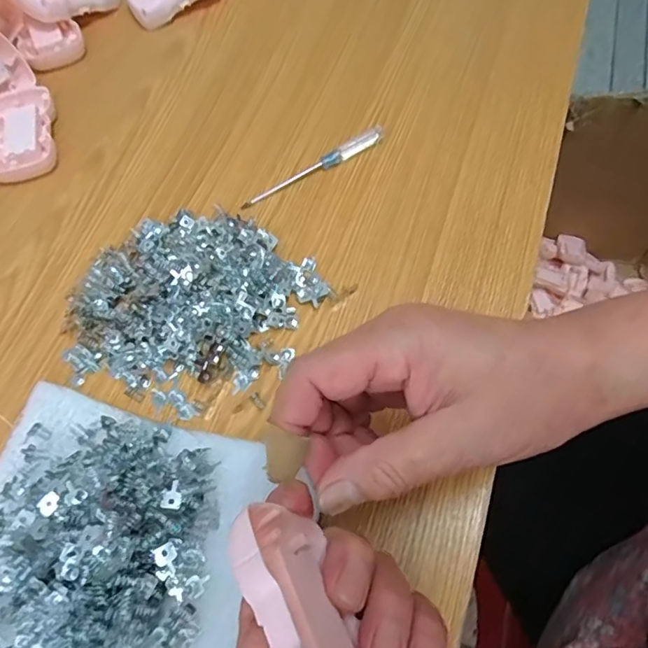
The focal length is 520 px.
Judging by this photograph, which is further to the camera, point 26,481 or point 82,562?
point 26,481

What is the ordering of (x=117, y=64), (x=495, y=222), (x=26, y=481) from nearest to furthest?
(x=26, y=481), (x=495, y=222), (x=117, y=64)

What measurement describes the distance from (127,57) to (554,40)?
0.375 m

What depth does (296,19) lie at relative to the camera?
1.573ft

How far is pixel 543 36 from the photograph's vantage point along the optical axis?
17.60 inches

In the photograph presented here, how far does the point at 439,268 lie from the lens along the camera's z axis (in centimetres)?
34.7

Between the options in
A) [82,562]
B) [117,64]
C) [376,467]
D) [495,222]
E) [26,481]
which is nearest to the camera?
[376,467]

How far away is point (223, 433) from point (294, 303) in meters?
0.094

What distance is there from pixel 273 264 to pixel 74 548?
7.67 inches

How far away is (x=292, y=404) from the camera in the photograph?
0.197 m

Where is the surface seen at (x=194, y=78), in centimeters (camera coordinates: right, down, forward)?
(-11.2, -21.3, 44.7)

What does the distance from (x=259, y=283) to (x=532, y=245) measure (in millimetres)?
187

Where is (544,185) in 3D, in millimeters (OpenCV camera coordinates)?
(160, -101, 373)

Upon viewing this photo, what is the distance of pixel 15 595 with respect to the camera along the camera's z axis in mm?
244

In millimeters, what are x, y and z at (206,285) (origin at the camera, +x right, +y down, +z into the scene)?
(-74, -24, 325)

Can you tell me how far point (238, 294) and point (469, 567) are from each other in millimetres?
203

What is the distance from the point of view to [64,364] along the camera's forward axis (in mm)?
328

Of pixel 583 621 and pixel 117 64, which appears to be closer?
pixel 583 621

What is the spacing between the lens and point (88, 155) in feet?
1.350

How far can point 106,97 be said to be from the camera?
439 mm

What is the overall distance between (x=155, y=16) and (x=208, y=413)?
0.385 m

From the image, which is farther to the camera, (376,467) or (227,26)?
(227,26)

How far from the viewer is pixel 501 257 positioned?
1.138 feet
